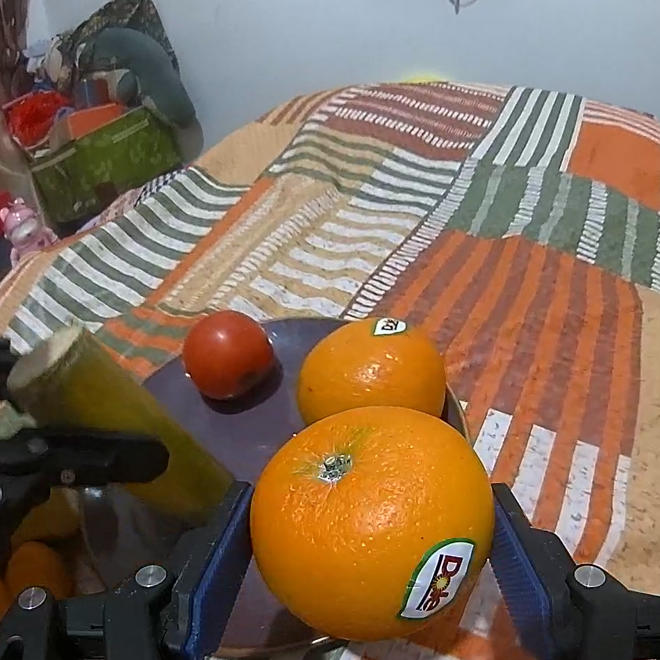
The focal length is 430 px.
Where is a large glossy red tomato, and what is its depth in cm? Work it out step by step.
Pixel: (226, 351)
Opposite edges: (190, 377), (263, 329)
Apparent size = √((263 - 190)² + (377 - 329)²) = 87 px
True size ≈ 4.7 cm
Distance = focal length · true size / apparent size = 430 · 4.7 / 87 = 23.2 cm
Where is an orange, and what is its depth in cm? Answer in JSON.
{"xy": [372, 510], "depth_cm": 8.3}
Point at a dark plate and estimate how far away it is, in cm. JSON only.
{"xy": [126, 533], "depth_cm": 16.8}
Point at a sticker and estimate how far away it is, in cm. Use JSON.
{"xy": [438, 576], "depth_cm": 8.2}
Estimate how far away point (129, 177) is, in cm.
121.2
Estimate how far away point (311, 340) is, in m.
0.248
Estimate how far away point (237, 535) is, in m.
0.094
